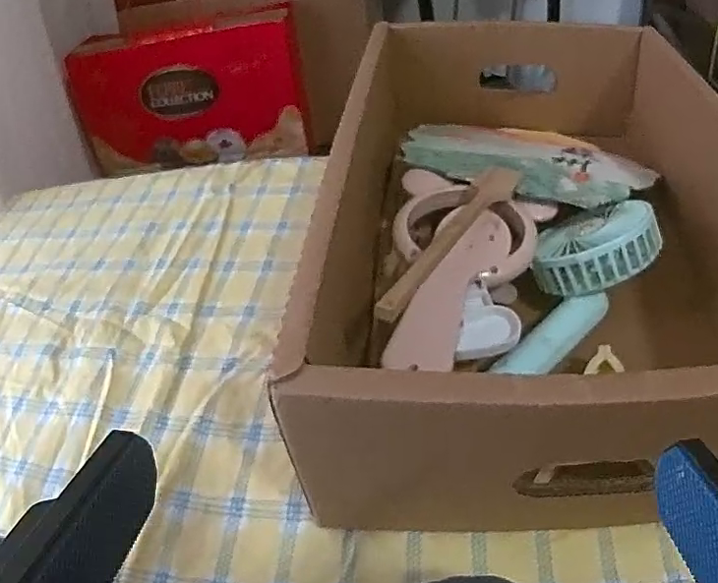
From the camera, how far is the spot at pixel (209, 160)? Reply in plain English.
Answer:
Maybe 32.8 inches.
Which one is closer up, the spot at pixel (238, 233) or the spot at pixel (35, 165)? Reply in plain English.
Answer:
the spot at pixel (238, 233)
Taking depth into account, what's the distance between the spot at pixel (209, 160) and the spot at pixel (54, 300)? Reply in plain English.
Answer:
Roughly 17.7 inches in a straight line.
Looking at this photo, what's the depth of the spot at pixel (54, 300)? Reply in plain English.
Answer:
It's roughly 16.8 inches from the lens.
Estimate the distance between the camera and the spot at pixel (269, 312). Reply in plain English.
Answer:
Estimated at 15.5 inches.
